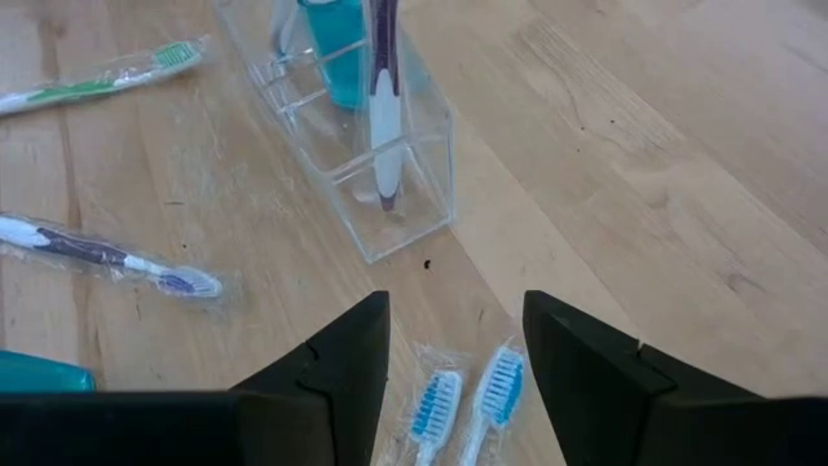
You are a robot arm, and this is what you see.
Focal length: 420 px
Depth aside, aligning with the purple-handled brush near x=383, y=104 needs a move of 25 mm to the left and 45 mm up.
To land the fingertips on the teal bottle near x=339, y=45, translate the gripper 52 mm to the left, 72 mm up and 148 mm forward.
Looking through the camera, the purple-handled brush near x=383, y=104 is about 185 mm away.
